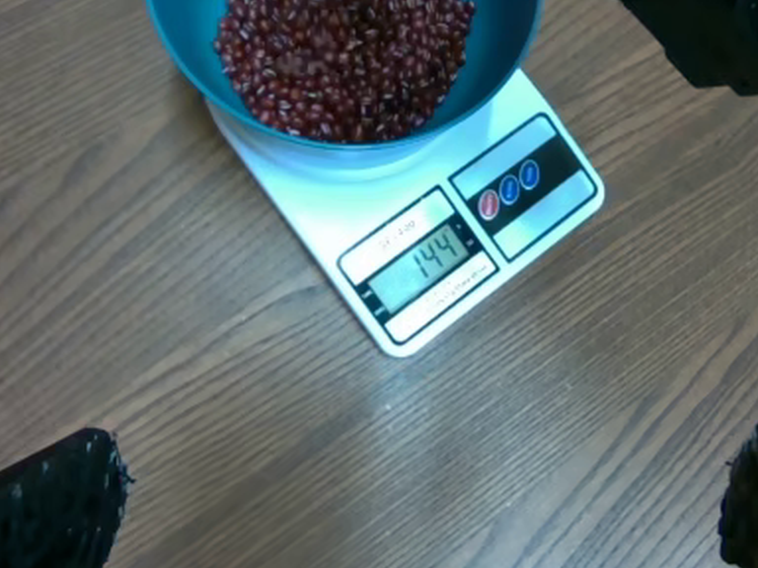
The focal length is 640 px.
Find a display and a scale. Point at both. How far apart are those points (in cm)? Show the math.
Display: pixel (415, 271), depth ~ 33.0 cm
Scale: pixel (423, 221), depth ~ 33.3 cm
Gap across the image ~ 2.6 cm
Depth gap = 33.3 - 33.0 = 0.3 cm
Total distance = sqrt(gap across the image**2 + depth gap**2) = sqrt(2.6**2 + 0.3**2) = 2.6 cm
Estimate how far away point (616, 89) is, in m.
0.386
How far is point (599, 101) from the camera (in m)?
0.383
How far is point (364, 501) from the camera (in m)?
0.321
